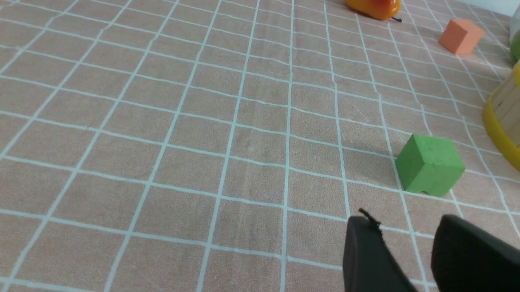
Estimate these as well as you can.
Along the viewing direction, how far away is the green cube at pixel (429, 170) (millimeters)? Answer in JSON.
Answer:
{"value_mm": 259}
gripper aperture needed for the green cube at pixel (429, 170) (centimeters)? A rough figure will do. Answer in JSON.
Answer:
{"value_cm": 5}
